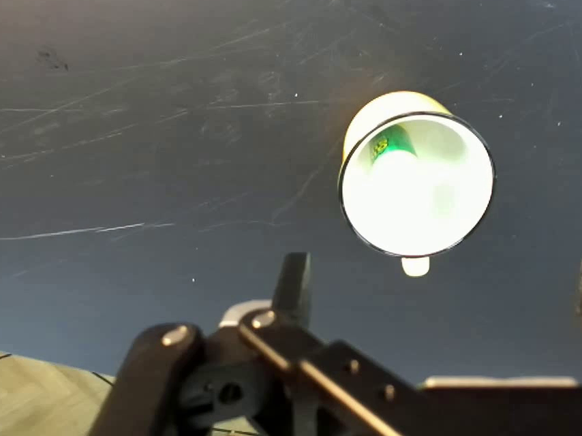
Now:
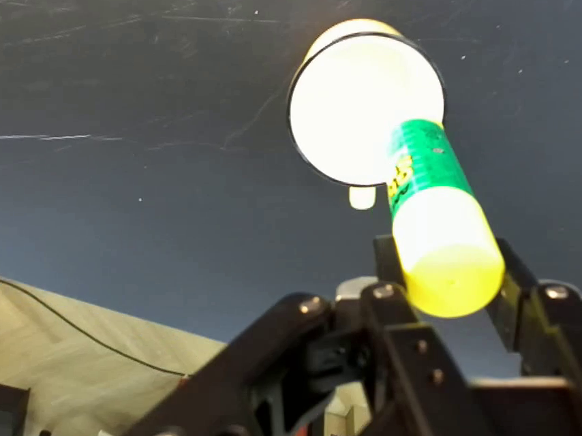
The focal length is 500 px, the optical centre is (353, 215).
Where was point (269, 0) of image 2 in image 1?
[308, 82]
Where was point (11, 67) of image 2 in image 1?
[68, 168]
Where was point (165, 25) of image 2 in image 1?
[211, 115]
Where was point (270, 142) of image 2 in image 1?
[315, 214]
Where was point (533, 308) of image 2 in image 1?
on the gripper
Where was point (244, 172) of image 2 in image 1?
[292, 245]
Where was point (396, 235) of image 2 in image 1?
moved
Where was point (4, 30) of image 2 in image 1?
[61, 135]
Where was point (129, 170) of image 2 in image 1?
[181, 253]
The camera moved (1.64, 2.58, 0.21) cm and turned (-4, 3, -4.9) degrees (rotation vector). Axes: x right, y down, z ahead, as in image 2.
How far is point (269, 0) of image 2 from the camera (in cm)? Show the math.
Same point in image 1: (308, 82)
Lens distortion: small
Without the rotation = (308, 82) rotated by (4, -3, 4.9) degrees = (294, 38)
Disparity in y = 38 − 0 = 38 px
Pixels from centre = 38 − 215 = -177 px
Depth = (focal length × move down − pixels from centre × move ahead) / disparity = (500 × 2.58 − (-177) × 0.21) / 38 = (1290 − (-37.17)) / 38 = 1327.17 / 38 = 34.9 cm
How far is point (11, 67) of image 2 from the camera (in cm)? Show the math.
Same point in image 1: (68, 168)
Lens distortion: small
Without the rotation = (68, 168) rotated by (4, -3, 4.9) degrees = (36, 104)
Disparity in y = 104 − 67 = 37 px
Pixels from centre = 104 − 215 = -111 px
Depth = (focal length × move down − pixels from centre × move ahead) / disparity = (500 × 2.58 − (-111) × 0.21) / 37 = (1290 − (-23.31)) / 37 = 1313.31 / 37 = 35.5 cm
